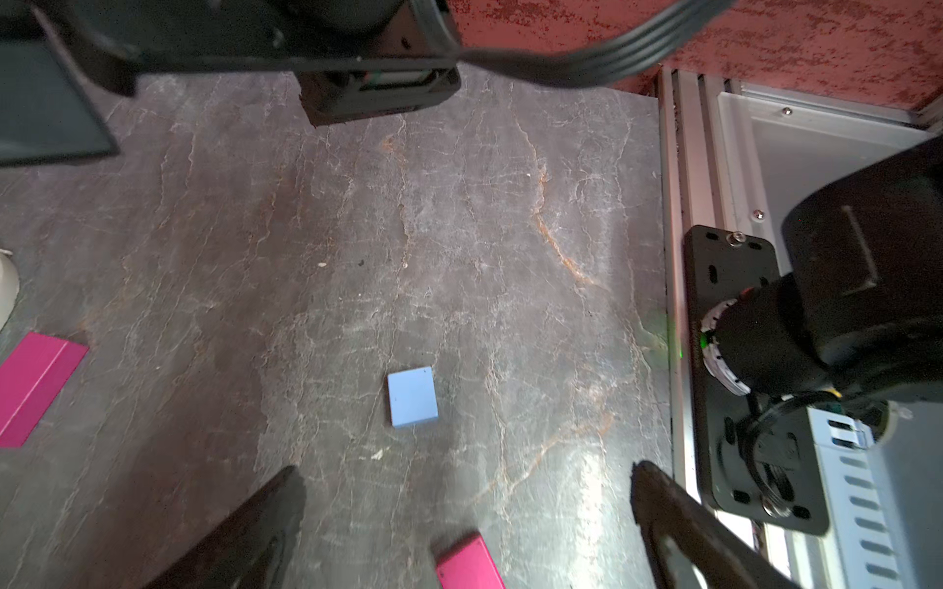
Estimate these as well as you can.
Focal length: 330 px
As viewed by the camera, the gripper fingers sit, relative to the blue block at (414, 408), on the right.
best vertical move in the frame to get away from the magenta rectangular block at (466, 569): up
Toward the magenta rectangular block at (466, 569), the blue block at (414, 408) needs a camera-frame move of 3 cm to the right, 7 cm down and 3 cm back.
